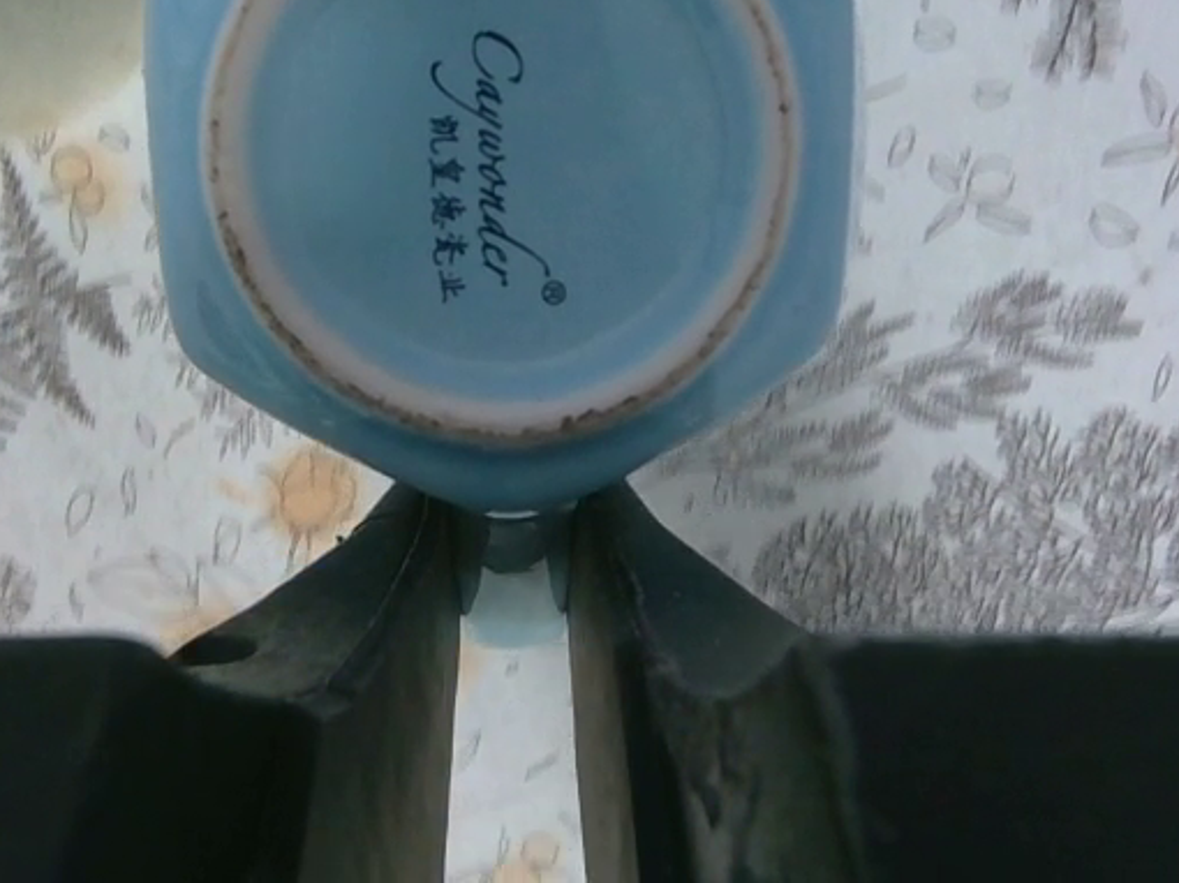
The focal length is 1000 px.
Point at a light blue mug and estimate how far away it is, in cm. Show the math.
Pixel: (500, 68)
Edges: (151, 142), (849, 142)
Span in pixels = 849 - 151 = 698 px
True span: about 6.3 cm
Depth = focal length * true span / span in pixels = 1000 * 6.3 / 698 = 9.0 cm
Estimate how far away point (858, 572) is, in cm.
20.7
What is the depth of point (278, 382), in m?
0.09
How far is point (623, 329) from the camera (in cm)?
9.2
